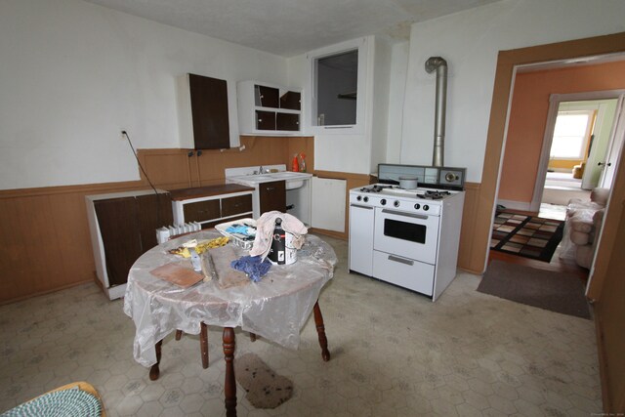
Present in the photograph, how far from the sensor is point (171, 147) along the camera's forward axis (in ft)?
10.9

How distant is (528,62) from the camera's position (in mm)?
2662

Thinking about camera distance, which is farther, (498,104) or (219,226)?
(498,104)

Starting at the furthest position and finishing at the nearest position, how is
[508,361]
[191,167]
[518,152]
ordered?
[518,152] > [191,167] > [508,361]

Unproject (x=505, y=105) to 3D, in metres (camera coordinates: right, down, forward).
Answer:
(1.84, -0.98, 2.83)

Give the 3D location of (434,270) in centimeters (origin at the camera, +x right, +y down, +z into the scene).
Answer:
(107, 54, 261)

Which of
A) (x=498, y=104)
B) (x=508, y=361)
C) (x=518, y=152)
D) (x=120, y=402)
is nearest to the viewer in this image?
(x=120, y=402)

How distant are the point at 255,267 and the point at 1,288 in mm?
2679

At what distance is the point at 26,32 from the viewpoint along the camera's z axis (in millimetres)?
2410

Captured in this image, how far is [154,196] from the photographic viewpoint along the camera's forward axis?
9.21 feet

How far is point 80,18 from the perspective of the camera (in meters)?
2.62

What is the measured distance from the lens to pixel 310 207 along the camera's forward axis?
14.7ft

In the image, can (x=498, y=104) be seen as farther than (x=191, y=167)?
No

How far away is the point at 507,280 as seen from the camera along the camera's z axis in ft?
10.1

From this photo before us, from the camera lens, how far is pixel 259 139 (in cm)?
427

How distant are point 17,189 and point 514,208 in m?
7.50

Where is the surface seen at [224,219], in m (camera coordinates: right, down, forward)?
(-1.02, 0.12, 3.40)

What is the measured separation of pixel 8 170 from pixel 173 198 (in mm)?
1268

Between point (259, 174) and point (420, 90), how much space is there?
2.37 meters

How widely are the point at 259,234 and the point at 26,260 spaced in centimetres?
253

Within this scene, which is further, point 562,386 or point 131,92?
point 131,92

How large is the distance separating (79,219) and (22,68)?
1.33m

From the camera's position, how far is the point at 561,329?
231 centimetres
